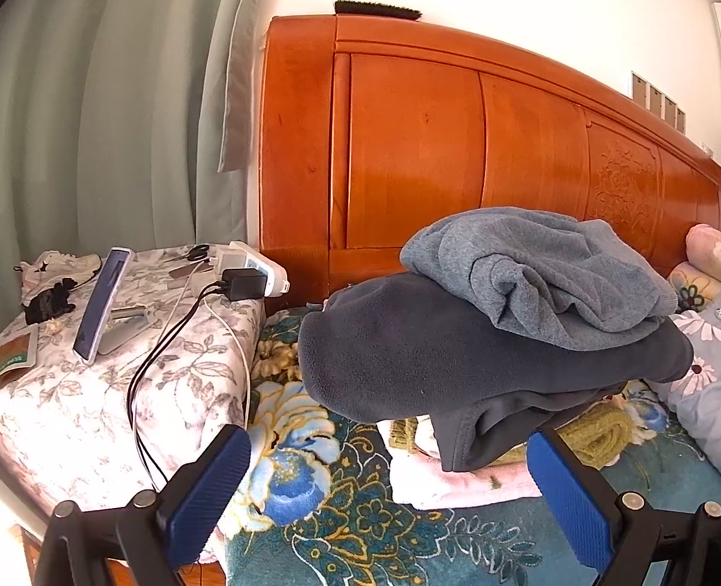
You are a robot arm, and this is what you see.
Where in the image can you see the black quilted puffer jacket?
not in this picture
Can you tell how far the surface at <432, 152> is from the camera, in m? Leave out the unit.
0.579
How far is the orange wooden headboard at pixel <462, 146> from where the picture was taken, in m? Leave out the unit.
0.581
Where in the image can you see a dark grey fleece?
<435, 358>
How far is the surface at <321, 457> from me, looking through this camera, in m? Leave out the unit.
0.330
